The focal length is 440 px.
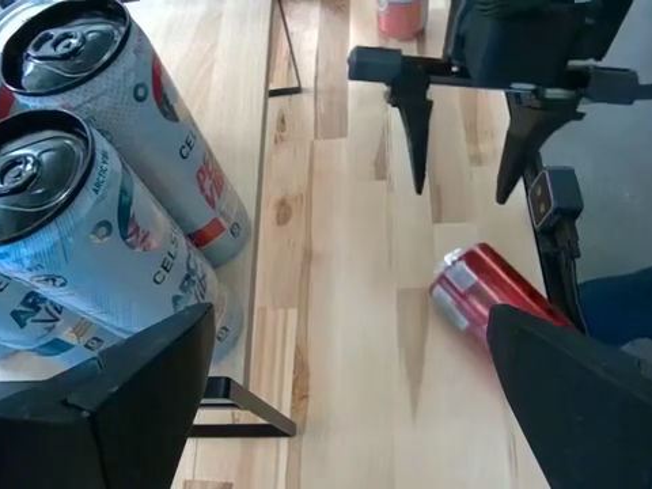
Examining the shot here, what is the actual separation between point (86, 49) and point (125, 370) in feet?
0.494

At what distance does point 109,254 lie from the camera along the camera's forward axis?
149 millimetres

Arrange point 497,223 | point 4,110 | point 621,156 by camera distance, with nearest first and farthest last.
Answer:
point 4,110
point 497,223
point 621,156

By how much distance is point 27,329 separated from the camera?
0.208 metres

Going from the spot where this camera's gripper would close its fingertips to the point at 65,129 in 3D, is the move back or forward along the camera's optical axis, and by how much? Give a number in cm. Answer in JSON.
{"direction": "forward", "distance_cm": 3.5}

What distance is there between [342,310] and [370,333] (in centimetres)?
3.4

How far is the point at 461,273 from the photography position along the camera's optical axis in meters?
0.365

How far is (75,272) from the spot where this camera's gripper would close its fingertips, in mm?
97

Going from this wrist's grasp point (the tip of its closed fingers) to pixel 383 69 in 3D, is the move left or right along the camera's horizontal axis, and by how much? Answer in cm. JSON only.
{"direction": "right", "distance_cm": 2.9}

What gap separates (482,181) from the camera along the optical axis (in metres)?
0.463

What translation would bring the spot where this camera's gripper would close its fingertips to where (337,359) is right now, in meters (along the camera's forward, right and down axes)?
(0.287, 0.002, 0.084)

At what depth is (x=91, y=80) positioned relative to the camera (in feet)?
0.524

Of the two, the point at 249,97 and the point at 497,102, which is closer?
the point at 249,97

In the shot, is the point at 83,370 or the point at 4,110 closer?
the point at 83,370

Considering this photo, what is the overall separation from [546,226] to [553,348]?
0.362 meters

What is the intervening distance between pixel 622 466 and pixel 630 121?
173.7 centimetres

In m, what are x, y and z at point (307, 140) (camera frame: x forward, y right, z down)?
(0.522, -0.022, -0.123)

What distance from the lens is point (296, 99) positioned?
0.556 m

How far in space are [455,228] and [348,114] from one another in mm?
196

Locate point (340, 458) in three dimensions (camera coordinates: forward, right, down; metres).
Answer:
(0.358, 0.012, 0.175)

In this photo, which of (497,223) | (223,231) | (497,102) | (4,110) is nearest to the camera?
(4,110)

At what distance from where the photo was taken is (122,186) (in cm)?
14.8

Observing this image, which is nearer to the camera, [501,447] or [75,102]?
[75,102]

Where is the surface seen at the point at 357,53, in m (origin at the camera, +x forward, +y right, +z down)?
(0.280, 0.020, -0.122)

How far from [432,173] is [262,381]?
0.276m

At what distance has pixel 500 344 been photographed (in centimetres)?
10.1

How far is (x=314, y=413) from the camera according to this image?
1.236ft
